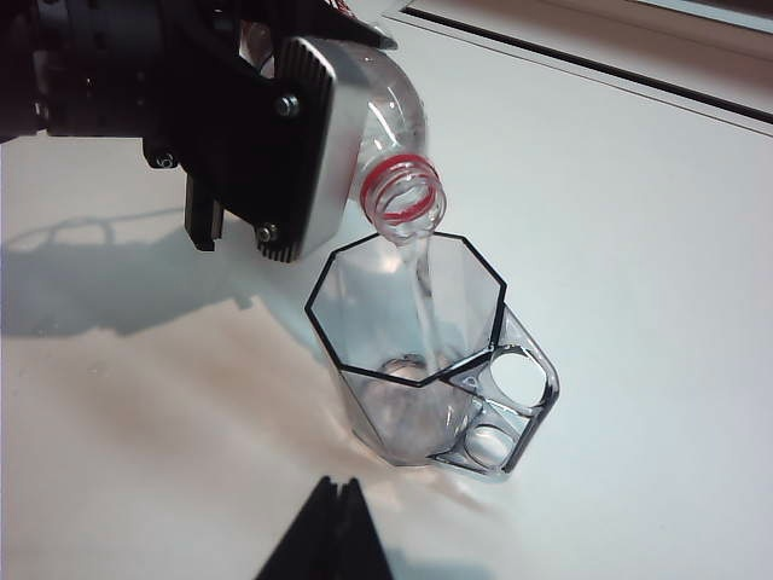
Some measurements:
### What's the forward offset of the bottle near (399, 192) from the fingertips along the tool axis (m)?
0.141 metres.

